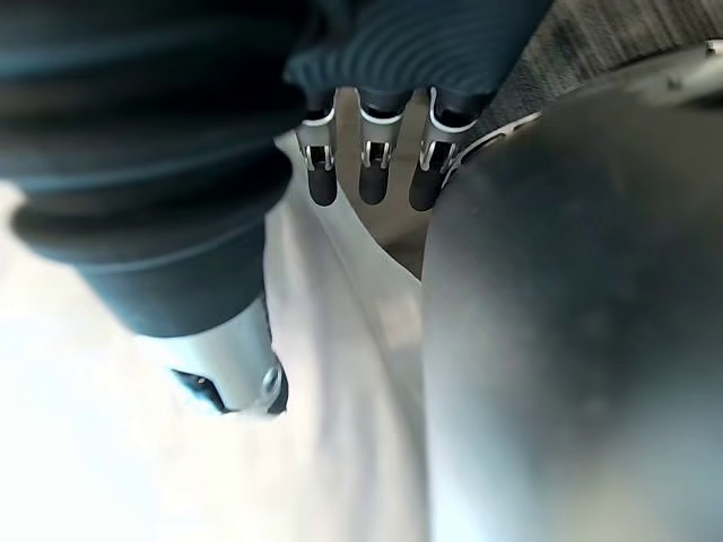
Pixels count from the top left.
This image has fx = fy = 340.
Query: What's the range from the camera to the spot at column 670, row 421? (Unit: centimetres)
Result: ~9.5 centimetres.
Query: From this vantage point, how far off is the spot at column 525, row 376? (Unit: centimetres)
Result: ~12.7 centimetres.
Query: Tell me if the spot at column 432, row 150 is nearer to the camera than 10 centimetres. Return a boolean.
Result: False
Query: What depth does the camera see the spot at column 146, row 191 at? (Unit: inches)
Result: ~2.5 inches.
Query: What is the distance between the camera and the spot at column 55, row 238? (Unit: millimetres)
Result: ~67 millimetres.
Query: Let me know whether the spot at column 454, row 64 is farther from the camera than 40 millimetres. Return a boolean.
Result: True
